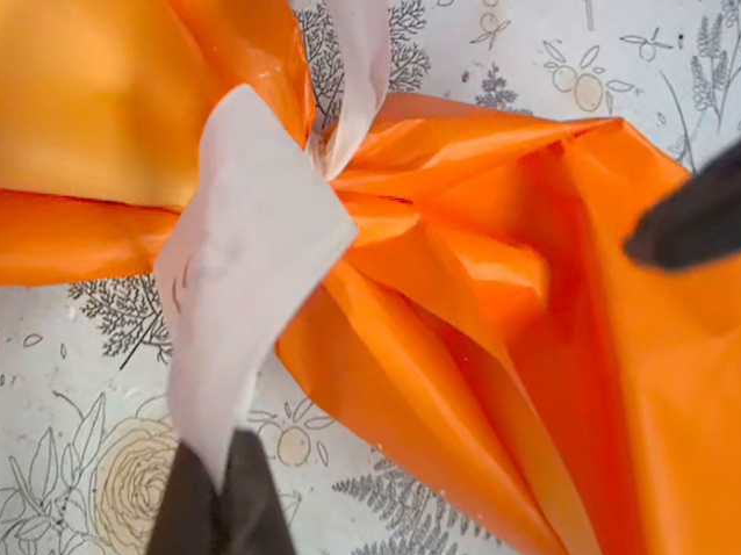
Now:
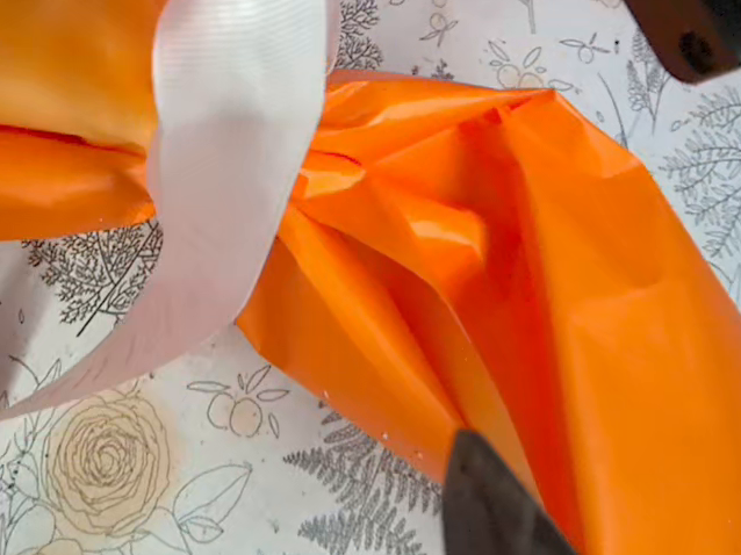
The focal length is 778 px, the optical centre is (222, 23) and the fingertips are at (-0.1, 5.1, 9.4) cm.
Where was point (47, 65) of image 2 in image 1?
[79, 124]
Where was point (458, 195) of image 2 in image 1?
[516, 228]
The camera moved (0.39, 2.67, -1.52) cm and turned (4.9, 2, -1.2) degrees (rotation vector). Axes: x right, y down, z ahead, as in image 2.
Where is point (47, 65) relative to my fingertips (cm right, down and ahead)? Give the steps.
Match in image 1: (79, 124)
Lens distortion: small
Corrected for the turn = (79, 124) rotated by (-4.9, -2, 1.2) degrees = (46, 190)
Parallax in y = 190 - 65 = 125 px
Pixels from centre = 190 - 23 = 167 px
Depth = (focal length * move down - pixels from centre * move ahead) / parallax = (778 * 2.67 - 167 * (-1.52)) / 125 = (2077.26 - (-253.84)) / 125 = 2331.1 / 125 = 18.6 cm
Right of the camera = (x - centre x) * depth / focal length = (47 - 222) * 18.6 / 778 = -4.2 cm
Down from the camera = (y - centre y) * depth / focal length = (65 - 23) * 18.6 / 778 = 1.0 cm
From the fingertips = (right, down, depth) - fingertips = (-4.2, 1.0, 18.6) - (-0.1, 5.1, 9.4) = (-4.1, -4.1, 9.2) cm
Would the fingertips close on that exact spot? no
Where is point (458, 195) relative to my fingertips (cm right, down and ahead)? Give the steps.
Match in image 1: (516, 228)
Lens distortion: small
Corrected for the turn = (516, 228) rotated by (-4.9, -2, 1.2) degrees = (488, 304)
Parallax in y = 304 - 195 = 109 px
Pixels from centre = 304 - 23 = 281 px
Depth = (focal length * move down - pixels from centre * move ahead) / parallax = (778 * 2.67 - 281 * (-1.52)) / 109 = (2077.26 - (-427.12)) / 109 = 2504.38 / 109 = 23.0 cm
Right of the camera ~ 7.0 cm
Down from the camera ~ 4.8 cm
From the fingertips = (right, down, depth) - fingertips = (7.0, 4.8, 23.0) - (-0.1, 5.1, 9.4) = (7.1, -0.3, 13.6) cm
Would the fingertips close on that exact spot? no
